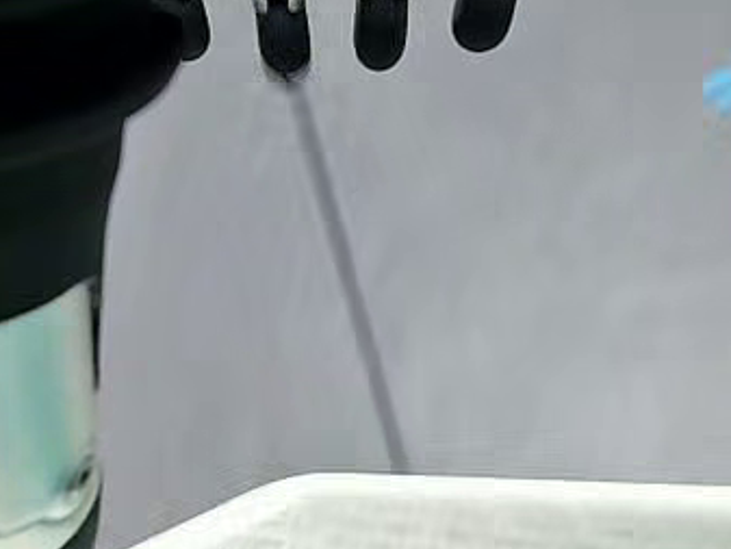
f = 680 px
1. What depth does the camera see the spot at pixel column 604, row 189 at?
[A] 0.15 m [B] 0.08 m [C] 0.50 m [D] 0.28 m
C
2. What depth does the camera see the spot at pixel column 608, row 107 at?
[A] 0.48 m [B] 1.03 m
A
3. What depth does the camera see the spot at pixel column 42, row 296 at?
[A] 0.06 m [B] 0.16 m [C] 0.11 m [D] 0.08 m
A
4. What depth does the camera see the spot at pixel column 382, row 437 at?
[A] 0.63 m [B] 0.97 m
A
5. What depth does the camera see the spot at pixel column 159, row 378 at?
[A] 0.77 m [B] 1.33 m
A
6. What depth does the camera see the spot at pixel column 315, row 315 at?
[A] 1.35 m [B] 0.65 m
B
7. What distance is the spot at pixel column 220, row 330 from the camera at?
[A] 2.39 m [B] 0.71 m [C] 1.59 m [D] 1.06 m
B
